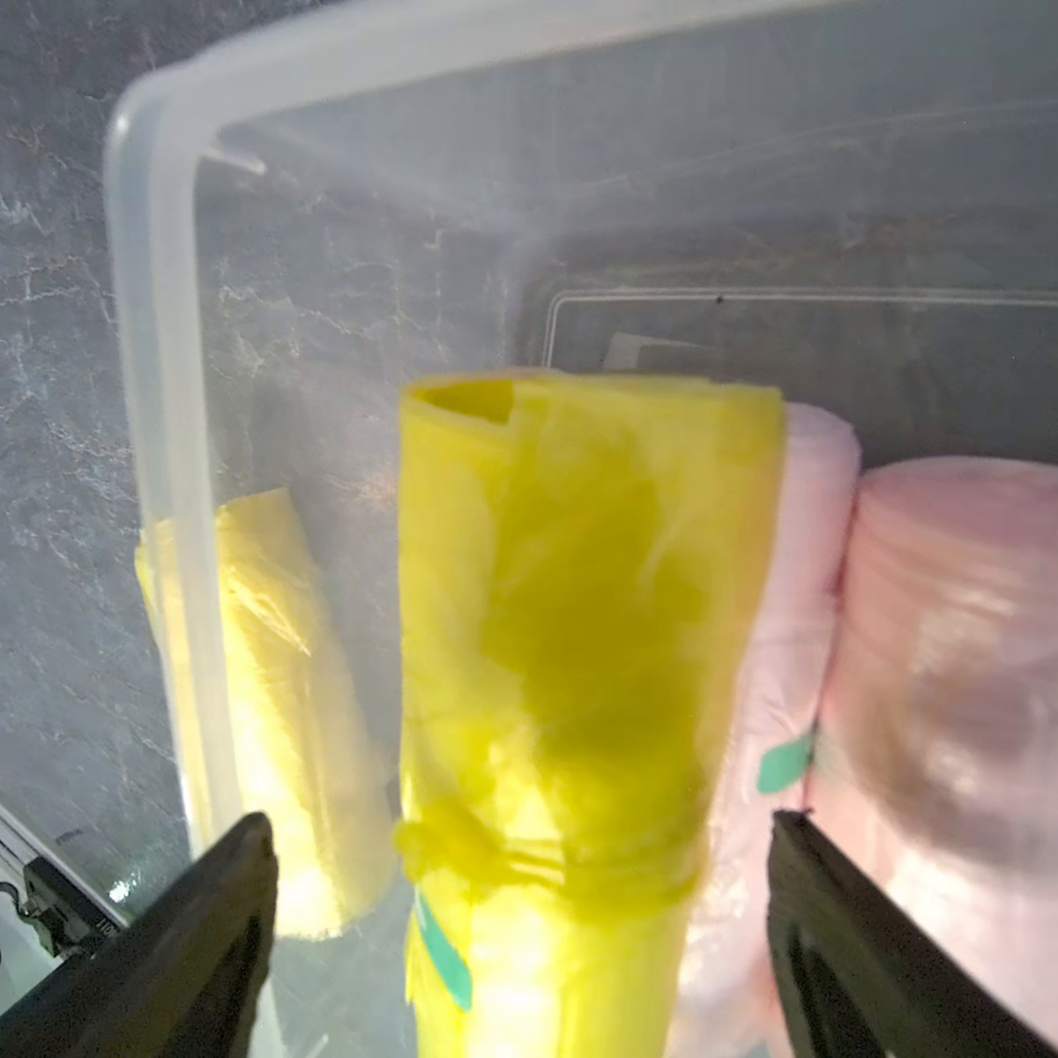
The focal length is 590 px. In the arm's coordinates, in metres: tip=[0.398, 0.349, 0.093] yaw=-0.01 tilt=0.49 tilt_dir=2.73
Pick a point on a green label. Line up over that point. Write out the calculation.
Green label: pixel (450, 964)
Going straight down, the gripper lands at: (518, 854)
Gap right in the image: about -0.006 m
Gap up in the image: about -0.012 m
Image right, in the arm's axes = (cos(yaw), sin(yaw)) = (cos(-0.01), sin(-0.01)) = (1.000, -0.010)
Image up, in the arm's axes = (-sin(yaw), cos(yaw)) = (0.010, 1.000)
Move = gap right * image right + gap up * image up = -0.006 * (1.000, -0.010) + (-0.012) * (0.010, 1.000) = (-0.006, -0.012) m
Goal = tip + move = (0.398, 0.349) + (-0.006, -0.012) = (0.392, 0.337) m
Length of the move = sqrt((-0.006)^2 + (-0.012)^2) = 0.013 m
Already lined up (within 0.02 m)? 0.013 < 0.02, so yes
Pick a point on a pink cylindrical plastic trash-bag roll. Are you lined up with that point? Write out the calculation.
Pink cylindrical plastic trash-bag roll: pixel (1031, 592)
Going straight down, the gripper lands at: (518, 854)
Gap right in the image: about 0.064 m
Gap up in the image: about 0.044 m
Image right, in the arm's axes = (cos(yaw), sin(yaw)) = (cos(-0.01), sin(-0.01)) = (1.000, -0.010)
Image up, in the arm's axes = (-sin(yaw), cos(yaw)) = (0.010, 1.000)
Move = gap right * image right + gap up * image up = 0.064 * (1.000, -0.010) + 0.044 * (0.010, 1.000) = (0.064, 0.043) m
Goal = tip + move = (0.398, 0.349) + (0.064, 0.043) = (0.462, 0.392) m
Length of the move = sqrt(0.064^2 + 0.043^2) = 0.077 m
Lined up (within 0.02 m)? 0.077 >= 0.02, so no
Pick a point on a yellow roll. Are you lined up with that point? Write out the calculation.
Yellow roll: pixel (309, 765)
Going straight down, the gripper lands at: (518, 854)
Gap right in the image: about -0.094 m
Gap up in the image: about -0.046 m (measured parallel to the ground, though from here the point appears above the landing spot)
Image right, in the arm's axes = (cos(yaw), sin(yaw)) = (cos(-0.01), sin(-0.01)) = (1.000, -0.010)
Image up, in the arm's axes = (-sin(yaw), cos(yaw)) = (0.010, 1.000)
Move = gap right * image right + gap up * image up = -0.094 * (1.000, -0.010) + (-0.046) * (0.010, 1.000) = (-0.094, -0.045) m
Goal = tip + move = (0.398, 0.349) + (-0.094, -0.045) = (0.304, 0.304) m
Length of the move = sqrt((-0.094)^2 + (-0.045)^2) = 0.104 m
Lined up (within 0.02 m)? 0.104 >= 0.02, so no
